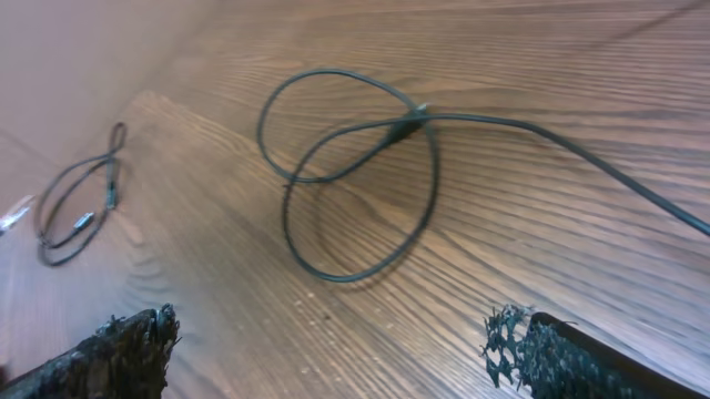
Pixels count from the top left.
### How far is the surface at (193,47) from me, looking through this camera in cm?
74.0

### The surface at (194,249) is how far from the camera in cm?
34.7

### Along the viewing direction, how far away is the surface at (549,178) in cm?
21.1

### Which sits in front relative to the camera, the surface at (32,190) or the surface at (232,100)?
surface at (232,100)

### Can you estimate how far the surface at (540,152) is from the surface at (193,47) in cm?
73.9

